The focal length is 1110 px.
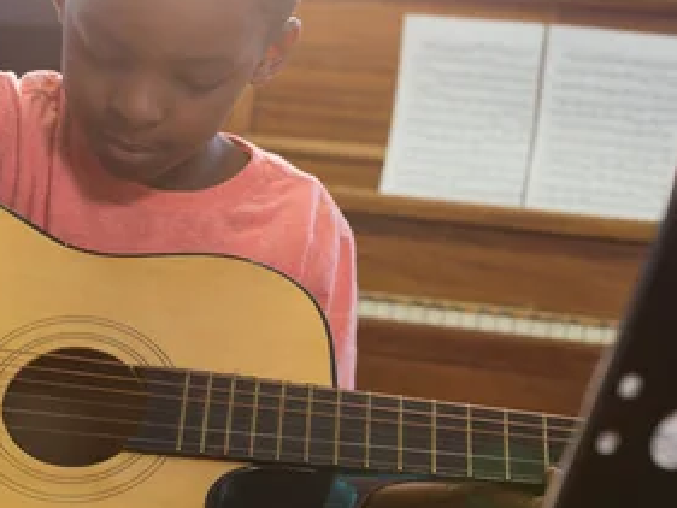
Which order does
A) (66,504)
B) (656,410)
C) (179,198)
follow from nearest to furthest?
(656,410), (66,504), (179,198)

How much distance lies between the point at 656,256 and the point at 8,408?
29.6 inches

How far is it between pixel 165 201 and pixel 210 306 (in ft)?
0.64

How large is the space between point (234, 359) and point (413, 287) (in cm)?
61

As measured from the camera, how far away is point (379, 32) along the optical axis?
1.87 metres

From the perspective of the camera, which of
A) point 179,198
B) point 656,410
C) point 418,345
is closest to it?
point 656,410

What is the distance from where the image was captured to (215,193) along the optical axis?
1347 mm

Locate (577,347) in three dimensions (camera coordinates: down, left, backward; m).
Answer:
(0.14, -0.35, -1.60)

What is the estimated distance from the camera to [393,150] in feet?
5.96

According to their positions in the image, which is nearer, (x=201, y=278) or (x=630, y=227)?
(x=201, y=278)

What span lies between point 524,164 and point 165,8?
2.64 feet

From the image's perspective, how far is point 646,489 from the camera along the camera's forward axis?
614mm

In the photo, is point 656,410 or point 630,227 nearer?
point 656,410

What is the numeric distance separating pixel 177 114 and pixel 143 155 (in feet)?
0.22

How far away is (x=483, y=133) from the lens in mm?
1797

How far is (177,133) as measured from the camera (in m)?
1.20

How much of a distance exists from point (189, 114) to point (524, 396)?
70 centimetres

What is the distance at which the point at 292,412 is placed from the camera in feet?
3.68

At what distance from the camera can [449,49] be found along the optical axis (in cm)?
184

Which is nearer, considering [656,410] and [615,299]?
[656,410]

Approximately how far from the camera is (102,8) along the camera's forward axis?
1144mm

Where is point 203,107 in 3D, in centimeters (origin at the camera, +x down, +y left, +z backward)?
(-16, 14, -120)

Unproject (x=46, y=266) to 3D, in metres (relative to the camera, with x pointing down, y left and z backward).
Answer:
(0.01, 0.30, -1.18)
